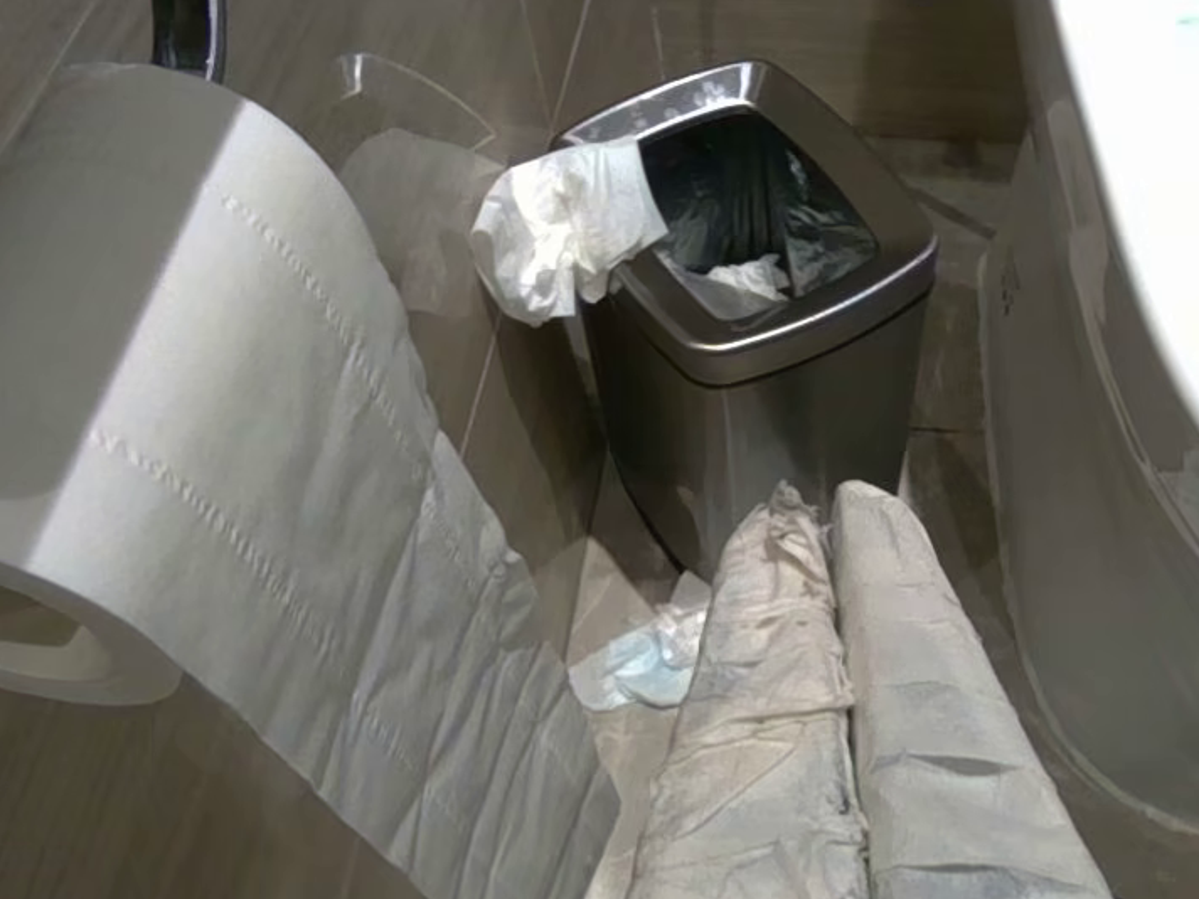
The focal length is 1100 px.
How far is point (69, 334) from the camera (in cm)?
17.8
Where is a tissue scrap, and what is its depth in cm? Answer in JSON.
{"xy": [650, 659], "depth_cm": 85.7}
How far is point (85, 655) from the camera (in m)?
0.198
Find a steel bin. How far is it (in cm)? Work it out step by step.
Location: (751, 389)
Edges: (588, 347), (935, 271)
Apparent size = sqrt((935 - 588)^2 + (347 - 271)^2) = 355 px
Physical size ≈ 22.6 cm
Depth = focal length * physical size / apparent size = 1100 * 22.6 / 355 = 70.0 cm
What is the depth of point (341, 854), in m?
0.486
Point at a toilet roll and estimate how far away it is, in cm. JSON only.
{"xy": [95, 389], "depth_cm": 17.6}
